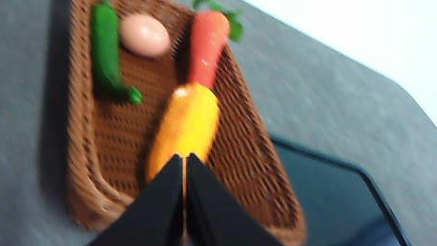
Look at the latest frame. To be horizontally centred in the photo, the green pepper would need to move right.
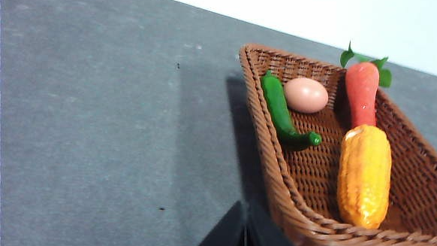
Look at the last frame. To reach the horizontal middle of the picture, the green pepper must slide left.
